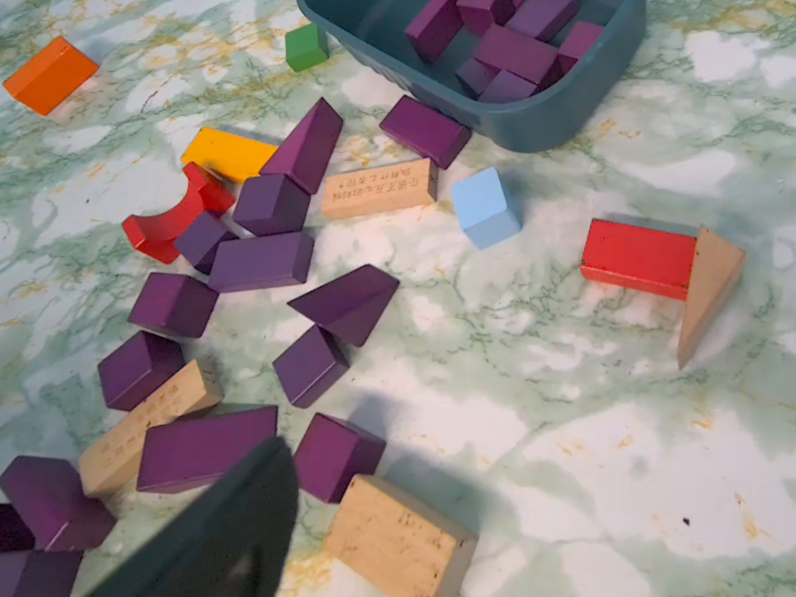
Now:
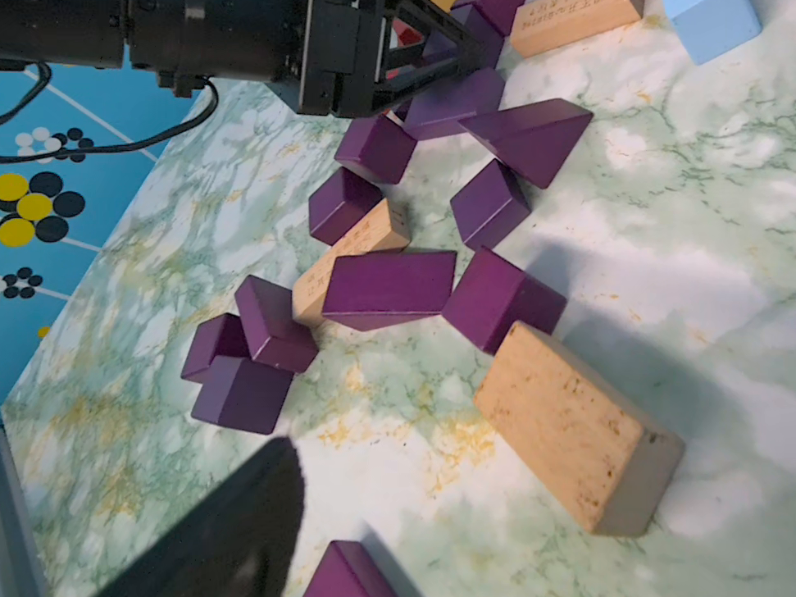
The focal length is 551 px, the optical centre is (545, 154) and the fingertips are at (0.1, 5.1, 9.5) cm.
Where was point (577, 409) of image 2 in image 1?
[410, 536]
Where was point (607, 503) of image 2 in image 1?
[434, 596]
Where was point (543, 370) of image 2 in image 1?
[381, 511]
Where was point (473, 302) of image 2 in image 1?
[314, 463]
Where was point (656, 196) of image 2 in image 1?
[452, 354]
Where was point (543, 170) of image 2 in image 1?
[359, 332]
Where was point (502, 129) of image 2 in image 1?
[327, 308]
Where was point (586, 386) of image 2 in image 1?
[415, 517]
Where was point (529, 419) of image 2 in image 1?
[372, 550]
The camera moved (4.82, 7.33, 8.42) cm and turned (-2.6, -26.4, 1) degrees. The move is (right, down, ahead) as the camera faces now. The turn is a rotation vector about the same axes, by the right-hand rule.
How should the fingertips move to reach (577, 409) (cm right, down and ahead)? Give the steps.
Match in image 1: (410, 536)
Lens distortion: small
With the camera's turn undone = (410, 536) rotated by (2.6, 26.4, -1) degrees = (675, 499)
Shift in x = 675 - 577 = 98 px
Pixels from centre = 675 - 545 = 130 px
Depth = (focal length × move right - pixels from centre × move ahead) / shift = (551 × 4.82 - 130 × 8.42) / 98 = (2655.82 - 1094.6) / 98 = 1561.22 / 98 = 15.9 cm
Right of the camera ≈ 0.9 cm
Down from the camera ≈ 6.9 cm
Offset = (right, down, depth) - fingertips = (0.9, 6.9, 15.9) - (0.1, 5.1, 9.5) = (0.8, 1.8, 6.4) cm
If I closed now, would that point be between the fingertips? no
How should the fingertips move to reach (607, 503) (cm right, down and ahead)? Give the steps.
Match in image 1: (434, 596)
Lens distortion: small
With the camera's turn undone = (434, 596) rotated by (2.6, 26.4, -1) degrees = (700, 563)
Shift in x = 700 - 607 = 93 px
Pixels from centre = 700 - 545 = 155 px
Depth = (focal length × move right - pixels from centre × move ahead) / shift = (551 × 4.82 - 155 × 8.42) / 93 = (2655.82 - 1305.1) / 93 = 1350.72 / 93 = 14.5 cm
Right of the camera ≈ 1.6 cm
Down from the camera ≈ 8.6 cm
Offset = (right, down, depth) - fingertips = (1.6, 8.6, 14.5) - (0.1, 5.1, 9.5) = (1.5, 3.5, 5.0) cm
If I closed now, would that point be between the fingertips? no
